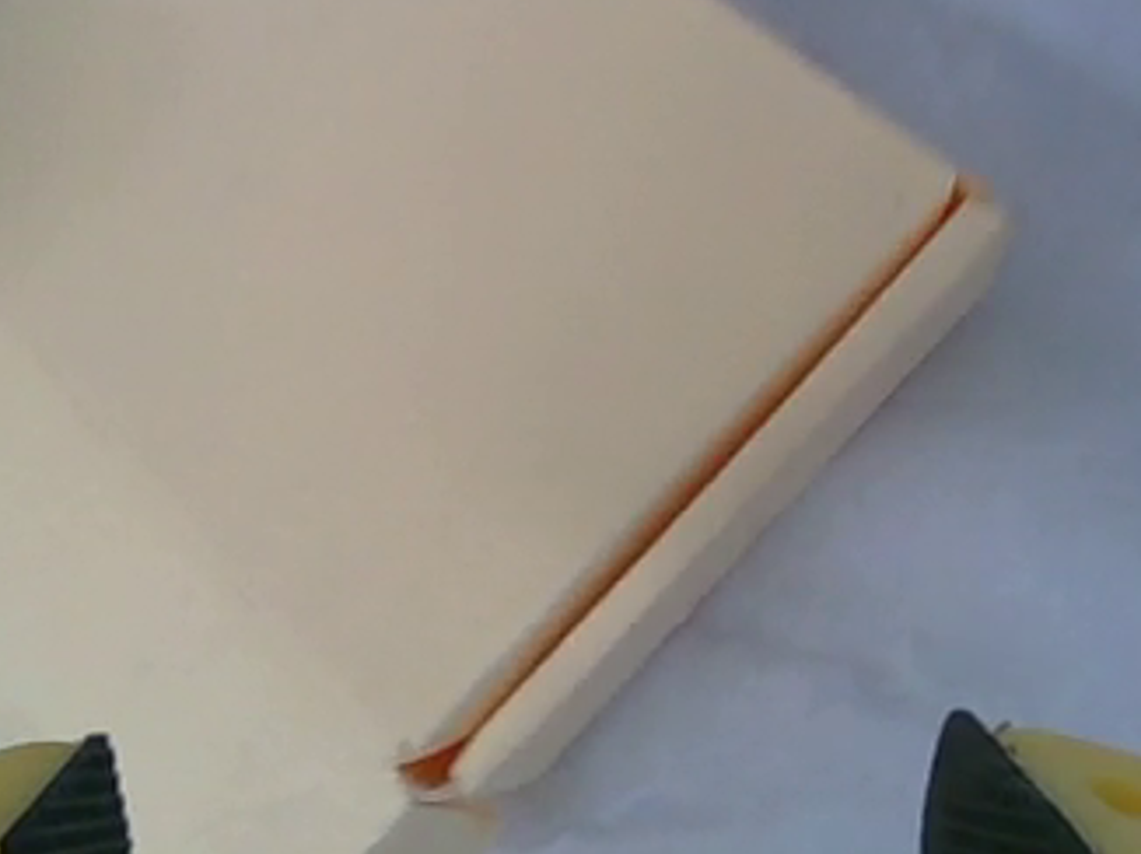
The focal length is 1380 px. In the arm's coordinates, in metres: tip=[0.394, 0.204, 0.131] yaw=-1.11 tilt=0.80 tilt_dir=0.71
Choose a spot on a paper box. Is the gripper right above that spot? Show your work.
Paper box: at (344, 323)
Spot straight below the gripper: (725, 769)
Offset right in the image: about -0.044 m
Offset up in the image: about 0.058 m
Image right, in the arm's axes = (cos(yaw), sin(yaw)) = (cos(-1.11), sin(-1.11)) = (0.445, -0.896)
Image up, in the arm's axes = (-sin(yaw), cos(yaw)) = (0.896, 0.445)
Move = offset right * image right + offset up * image up = -0.044 * (0.445, -0.896) + 0.058 * (0.896, 0.445) = (0.032, 0.065) m
New position = tip + move = (0.394, 0.204) + (0.032, 0.065) = (0.426, 0.269) m
Length of the move = sqrt(0.032^2 + 0.065^2) = 0.072 m
Lined up (within 0.02 m)? 0.072 >= 0.02, so no
